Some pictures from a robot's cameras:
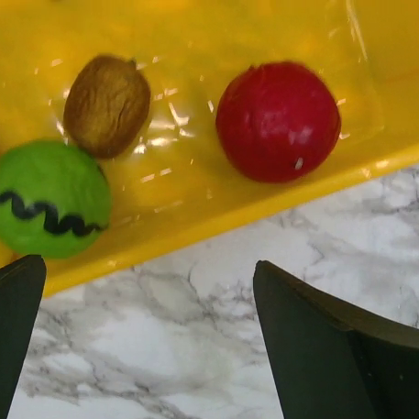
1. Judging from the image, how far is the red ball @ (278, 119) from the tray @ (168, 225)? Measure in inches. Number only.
3.8
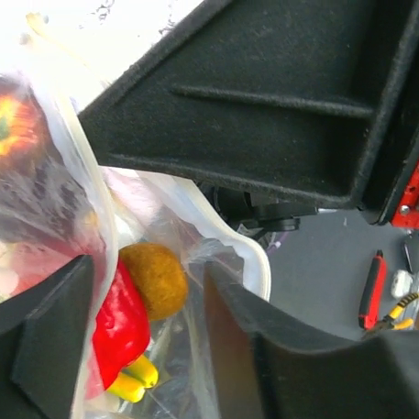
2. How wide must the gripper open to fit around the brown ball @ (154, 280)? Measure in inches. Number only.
1.2
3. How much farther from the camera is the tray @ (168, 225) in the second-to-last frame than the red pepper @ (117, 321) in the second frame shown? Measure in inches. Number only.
2.0
